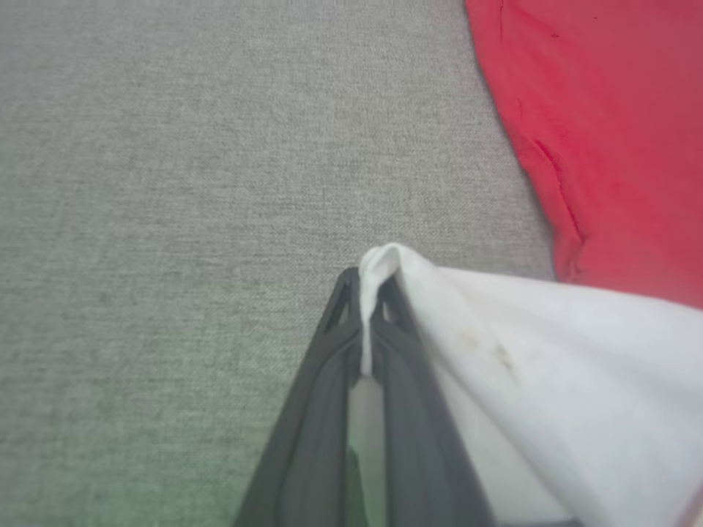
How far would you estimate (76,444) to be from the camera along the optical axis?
90mm

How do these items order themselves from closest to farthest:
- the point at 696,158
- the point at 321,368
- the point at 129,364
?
the point at 321,368 → the point at 129,364 → the point at 696,158

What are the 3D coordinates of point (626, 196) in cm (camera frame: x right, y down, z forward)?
(10.5, -2.6, 12.7)

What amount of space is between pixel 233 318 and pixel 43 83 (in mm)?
142

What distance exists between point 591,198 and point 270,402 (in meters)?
0.13

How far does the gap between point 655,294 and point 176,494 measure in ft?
0.49

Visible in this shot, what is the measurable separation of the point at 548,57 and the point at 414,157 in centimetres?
11.1

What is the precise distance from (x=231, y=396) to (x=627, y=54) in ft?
0.84

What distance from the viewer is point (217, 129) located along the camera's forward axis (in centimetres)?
13.9

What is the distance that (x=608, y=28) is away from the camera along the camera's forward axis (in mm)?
196

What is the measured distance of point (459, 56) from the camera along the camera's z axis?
0.17m

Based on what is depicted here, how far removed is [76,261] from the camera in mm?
111

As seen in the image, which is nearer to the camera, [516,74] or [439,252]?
[439,252]

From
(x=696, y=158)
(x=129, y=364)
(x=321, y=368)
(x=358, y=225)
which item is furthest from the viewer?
(x=696, y=158)

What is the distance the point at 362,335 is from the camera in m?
0.08

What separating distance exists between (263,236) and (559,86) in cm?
15.6

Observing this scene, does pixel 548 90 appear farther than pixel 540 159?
Yes

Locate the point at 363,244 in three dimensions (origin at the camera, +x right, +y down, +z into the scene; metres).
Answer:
(0.004, -0.006, 0.115)

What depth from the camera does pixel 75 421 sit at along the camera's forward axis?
9.2cm

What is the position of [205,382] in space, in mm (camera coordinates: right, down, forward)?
(-38, 31, 97)

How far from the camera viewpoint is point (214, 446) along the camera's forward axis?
9.1 cm

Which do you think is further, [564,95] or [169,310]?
[564,95]

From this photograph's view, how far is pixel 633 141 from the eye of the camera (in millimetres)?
144
